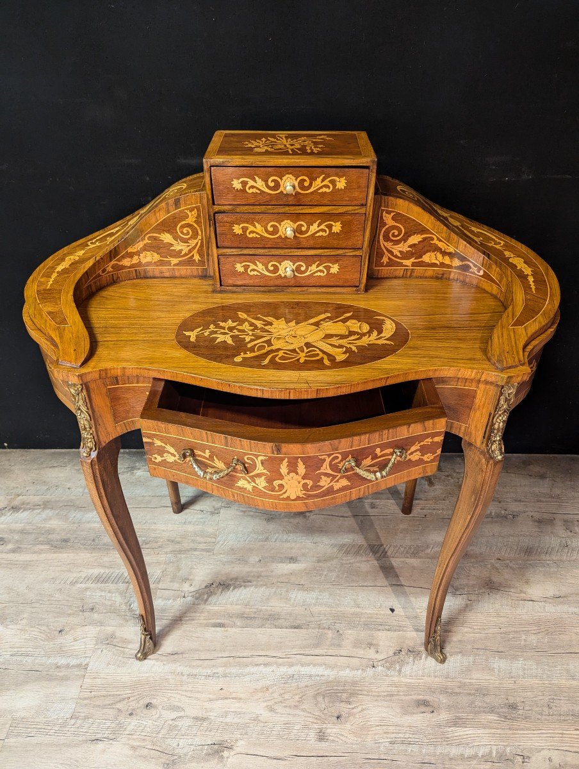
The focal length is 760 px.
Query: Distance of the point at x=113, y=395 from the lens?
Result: approximately 1.19 meters
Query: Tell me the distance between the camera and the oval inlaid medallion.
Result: approximately 1.21 meters
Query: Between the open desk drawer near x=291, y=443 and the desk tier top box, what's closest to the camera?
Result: the open desk drawer
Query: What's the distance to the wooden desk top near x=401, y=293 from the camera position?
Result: approximately 1.32 meters
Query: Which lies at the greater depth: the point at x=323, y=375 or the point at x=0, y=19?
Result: the point at x=0, y=19
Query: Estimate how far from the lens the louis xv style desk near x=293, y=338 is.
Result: approximately 1.20 meters
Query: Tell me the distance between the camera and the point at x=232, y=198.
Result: approximately 1.25 meters
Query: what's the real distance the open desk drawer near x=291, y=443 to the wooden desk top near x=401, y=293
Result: approximately 0.39 meters
